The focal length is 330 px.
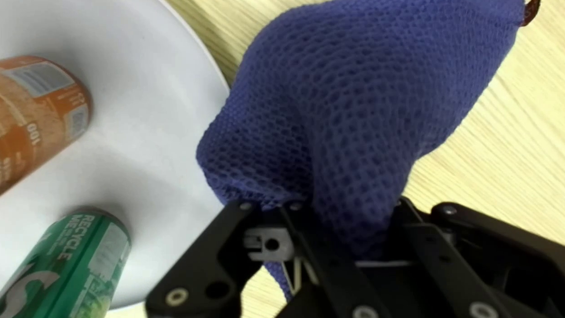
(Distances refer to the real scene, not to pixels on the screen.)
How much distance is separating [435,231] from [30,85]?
18.8 centimetres

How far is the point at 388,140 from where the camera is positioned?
0.380 feet

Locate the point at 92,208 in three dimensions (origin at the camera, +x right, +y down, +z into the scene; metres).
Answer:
(-0.137, 0.036, 0.239)

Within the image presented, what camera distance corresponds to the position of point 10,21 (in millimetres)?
184

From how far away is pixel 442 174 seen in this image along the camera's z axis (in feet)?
0.847

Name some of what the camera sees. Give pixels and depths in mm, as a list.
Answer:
- cloth (352, 99): 117 mm
- small reddish tag (531, 11): 209 mm

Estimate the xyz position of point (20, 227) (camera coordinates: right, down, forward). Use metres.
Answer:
(-0.190, 0.049, 0.240)

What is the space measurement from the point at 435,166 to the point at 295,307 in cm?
21.0

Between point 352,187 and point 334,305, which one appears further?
point 352,187

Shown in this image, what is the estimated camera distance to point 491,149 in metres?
0.252

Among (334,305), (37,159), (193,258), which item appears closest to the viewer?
(334,305)

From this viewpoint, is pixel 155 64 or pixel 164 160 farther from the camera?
pixel 164 160

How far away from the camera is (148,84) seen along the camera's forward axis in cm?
20.6

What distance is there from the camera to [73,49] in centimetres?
19.3

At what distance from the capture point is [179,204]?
0.804ft

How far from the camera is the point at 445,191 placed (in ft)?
0.870

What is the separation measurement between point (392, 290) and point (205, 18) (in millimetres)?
177

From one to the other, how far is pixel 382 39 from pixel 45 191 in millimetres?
238
